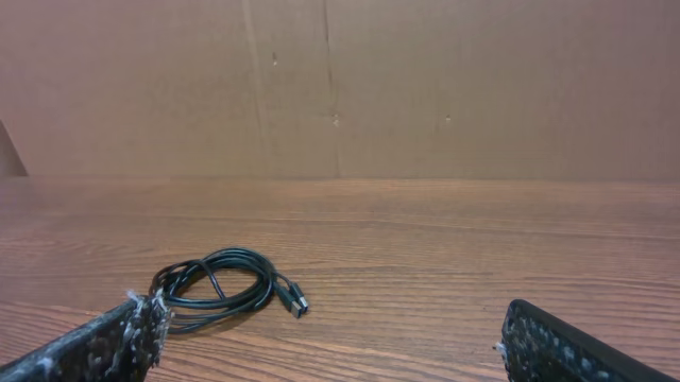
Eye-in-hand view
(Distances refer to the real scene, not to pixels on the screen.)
Point [656, 319] and point [561, 84] sit about 347 mm from each other.
Seen from the camera, point [74, 320] lies further off than point [656, 319] by about 69 mm.
From the lens, point [591, 278] is about 356 mm away.
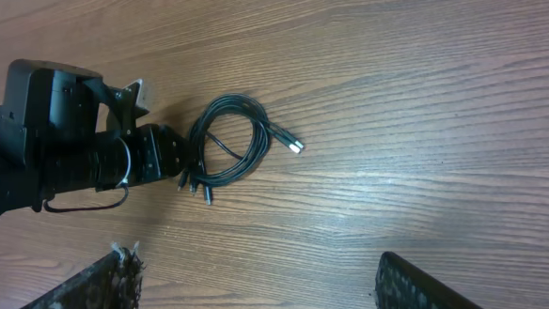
Point [214, 109] and point [193, 11] sit about 192 mm from each other.
Seen from the camera, point [367, 150] lies further off than point [415, 292] by about 298 mm.
From the lens, point [73, 250] is about 527 mm away.
